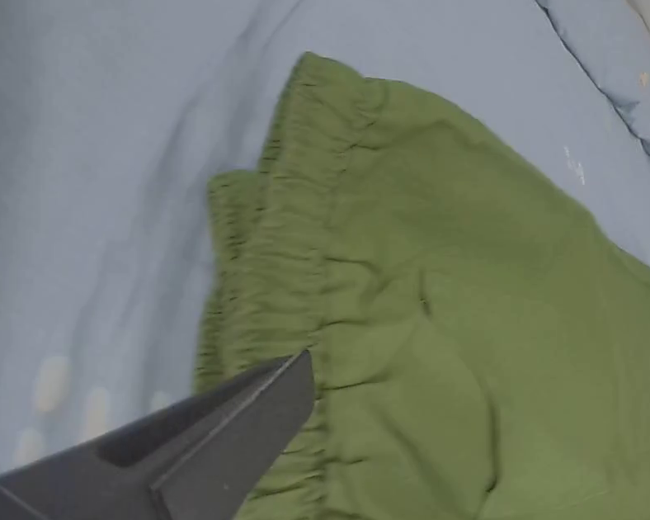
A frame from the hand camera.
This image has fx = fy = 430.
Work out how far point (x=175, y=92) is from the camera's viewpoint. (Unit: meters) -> Relative to the camera, point (x=175, y=92) sits at a depth of 0.159 m.
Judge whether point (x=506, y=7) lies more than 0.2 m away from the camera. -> yes
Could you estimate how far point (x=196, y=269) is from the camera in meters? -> The distance between the camera and point (x=196, y=269) comes out to 0.157 m.
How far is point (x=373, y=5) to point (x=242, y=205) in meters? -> Between point (x=373, y=5) and point (x=242, y=205), the distance is 0.170 m.
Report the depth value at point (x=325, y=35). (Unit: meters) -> From the lens, point (x=325, y=35) is about 0.211 m away.
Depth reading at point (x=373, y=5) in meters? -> Point (x=373, y=5) is at a depth of 0.236 m.
